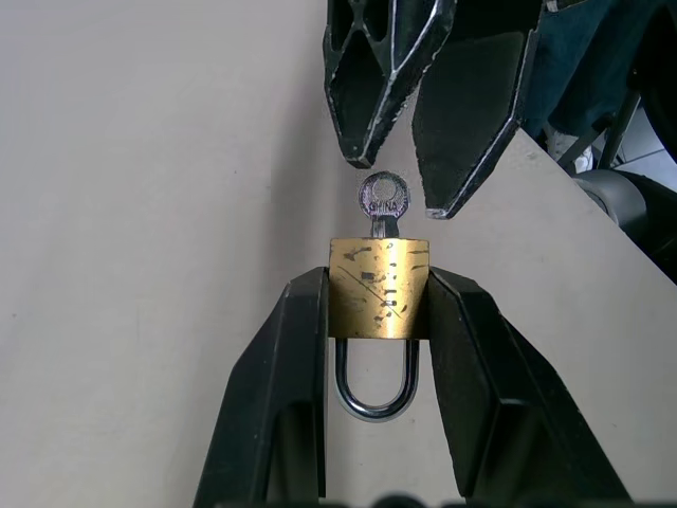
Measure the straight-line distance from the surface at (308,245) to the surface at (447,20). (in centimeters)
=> 14.9 centimeters
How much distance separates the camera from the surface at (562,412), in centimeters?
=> 5.8 centimeters
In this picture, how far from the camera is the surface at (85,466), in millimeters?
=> 159 millimeters
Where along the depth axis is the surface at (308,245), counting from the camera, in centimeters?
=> 21.1 centimeters
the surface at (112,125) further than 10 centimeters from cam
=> Yes
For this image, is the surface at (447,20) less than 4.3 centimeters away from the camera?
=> No
